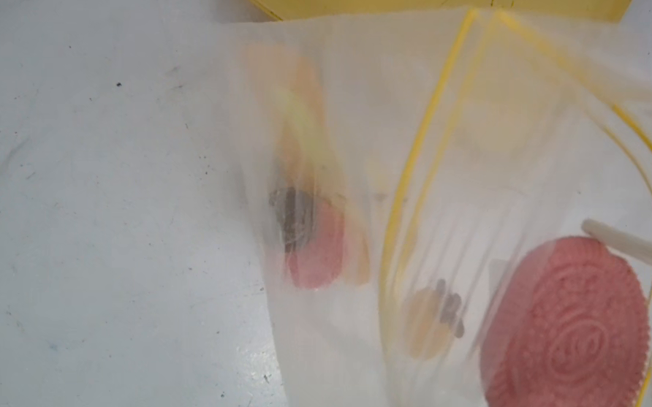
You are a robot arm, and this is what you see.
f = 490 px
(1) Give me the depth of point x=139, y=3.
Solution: 23.4 cm
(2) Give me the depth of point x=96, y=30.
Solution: 23.3 cm
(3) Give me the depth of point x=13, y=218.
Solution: 24.7 cm
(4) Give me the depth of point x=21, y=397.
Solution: 26.8 cm
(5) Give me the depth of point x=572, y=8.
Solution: 27.1 cm
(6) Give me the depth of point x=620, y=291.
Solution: 9.8 cm
